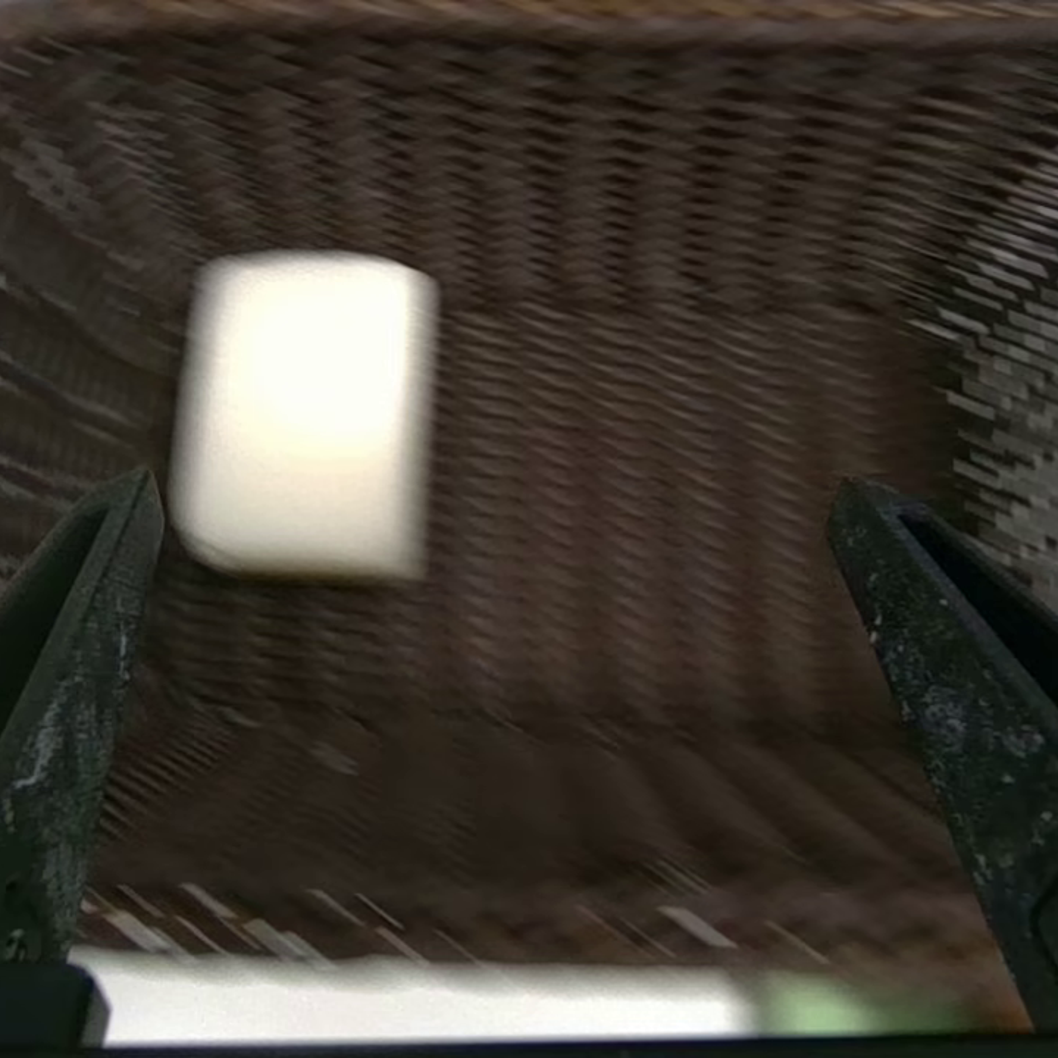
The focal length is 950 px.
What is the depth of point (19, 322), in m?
0.218
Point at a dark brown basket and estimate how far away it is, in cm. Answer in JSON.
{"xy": [902, 240], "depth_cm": 26.8}
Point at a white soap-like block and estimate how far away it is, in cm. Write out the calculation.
Location: (307, 376)
Edge pixels: (296, 577), (309, 252)
Apparent size = √((309 − 296)² + (577 − 252)²) = 325 px
Actual size ≈ 9.6 cm
Depth = focal length × actual size ÷ apparent size = 950 × 9.6 ÷ 325 = 28.1 cm
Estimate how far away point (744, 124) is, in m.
0.230
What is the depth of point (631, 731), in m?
0.263
